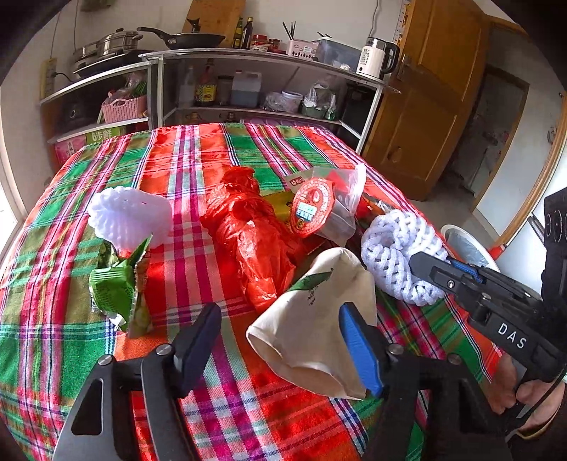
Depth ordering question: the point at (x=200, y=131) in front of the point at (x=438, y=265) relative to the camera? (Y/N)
N
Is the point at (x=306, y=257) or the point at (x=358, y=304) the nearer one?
the point at (x=358, y=304)
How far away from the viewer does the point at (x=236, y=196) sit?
13.7 centimeters
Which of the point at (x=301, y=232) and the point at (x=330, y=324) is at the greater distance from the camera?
the point at (x=301, y=232)
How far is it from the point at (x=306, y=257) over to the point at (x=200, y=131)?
31.3 centimeters
